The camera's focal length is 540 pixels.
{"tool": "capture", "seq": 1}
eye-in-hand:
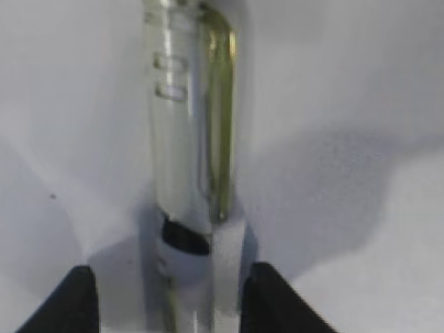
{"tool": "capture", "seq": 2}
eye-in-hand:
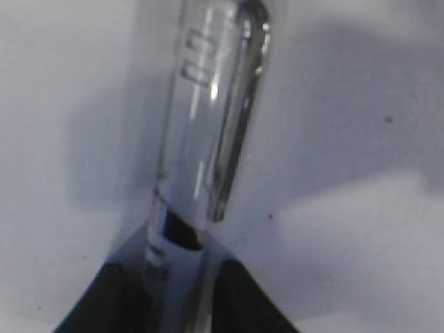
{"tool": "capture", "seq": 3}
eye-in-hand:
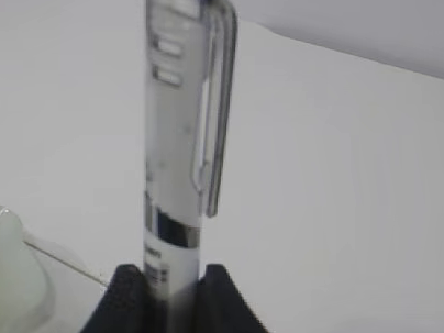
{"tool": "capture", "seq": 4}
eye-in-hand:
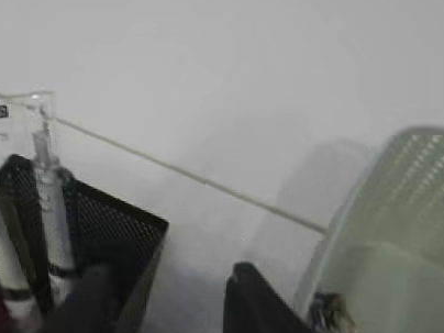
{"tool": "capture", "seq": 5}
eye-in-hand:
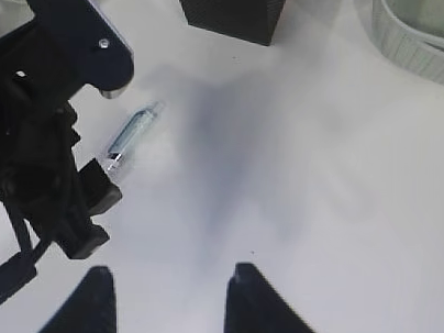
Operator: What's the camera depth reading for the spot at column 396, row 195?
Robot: The camera is 413 mm from the spot at column 396, row 195.
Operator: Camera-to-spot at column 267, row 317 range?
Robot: The camera is 94 mm from the spot at column 267, row 317.
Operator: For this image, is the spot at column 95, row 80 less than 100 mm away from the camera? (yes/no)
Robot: No
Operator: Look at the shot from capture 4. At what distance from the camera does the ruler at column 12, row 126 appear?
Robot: 200 mm from the camera.
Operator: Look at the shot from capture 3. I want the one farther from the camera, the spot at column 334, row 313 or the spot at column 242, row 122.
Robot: I think the spot at column 242, row 122.
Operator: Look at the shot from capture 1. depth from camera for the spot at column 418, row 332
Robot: It's 131 mm away.
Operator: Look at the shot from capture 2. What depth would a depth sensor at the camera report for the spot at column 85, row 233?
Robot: The camera is 111 mm from the spot at column 85, row 233.
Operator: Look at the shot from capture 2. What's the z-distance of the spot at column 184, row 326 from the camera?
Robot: Maybe 116 mm.
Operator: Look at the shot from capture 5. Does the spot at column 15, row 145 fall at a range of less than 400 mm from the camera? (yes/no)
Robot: Yes
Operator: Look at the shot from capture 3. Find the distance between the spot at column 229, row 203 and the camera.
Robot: 498 mm.
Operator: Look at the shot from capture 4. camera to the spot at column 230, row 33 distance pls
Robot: Looks like 453 mm.
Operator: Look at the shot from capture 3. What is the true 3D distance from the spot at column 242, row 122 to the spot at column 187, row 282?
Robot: Close to 523 mm.
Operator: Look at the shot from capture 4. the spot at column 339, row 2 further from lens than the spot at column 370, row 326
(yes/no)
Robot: Yes
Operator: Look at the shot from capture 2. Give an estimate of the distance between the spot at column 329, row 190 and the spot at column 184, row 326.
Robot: That's roughly 42 mm.
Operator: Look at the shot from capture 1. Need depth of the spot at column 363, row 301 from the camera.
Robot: Roughly 126 mm.
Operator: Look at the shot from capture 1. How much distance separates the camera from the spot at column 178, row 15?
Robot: Approximately 90 mm.
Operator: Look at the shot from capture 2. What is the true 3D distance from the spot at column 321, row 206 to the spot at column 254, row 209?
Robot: ~14 mm
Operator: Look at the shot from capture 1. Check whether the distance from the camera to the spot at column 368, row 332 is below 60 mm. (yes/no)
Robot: No
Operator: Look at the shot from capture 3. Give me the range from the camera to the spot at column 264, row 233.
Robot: Close to 470 mm.
